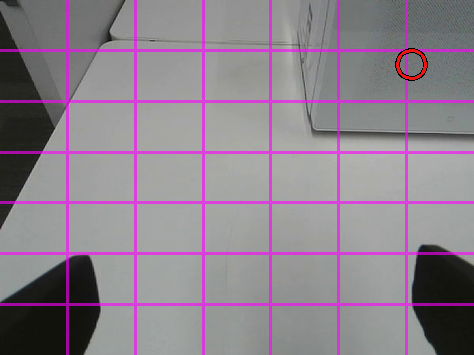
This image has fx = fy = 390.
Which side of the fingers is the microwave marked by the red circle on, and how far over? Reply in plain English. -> 0.190 meters right.
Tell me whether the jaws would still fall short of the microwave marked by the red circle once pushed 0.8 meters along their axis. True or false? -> false
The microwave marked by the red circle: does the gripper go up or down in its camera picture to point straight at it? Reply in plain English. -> Camera frame says up.
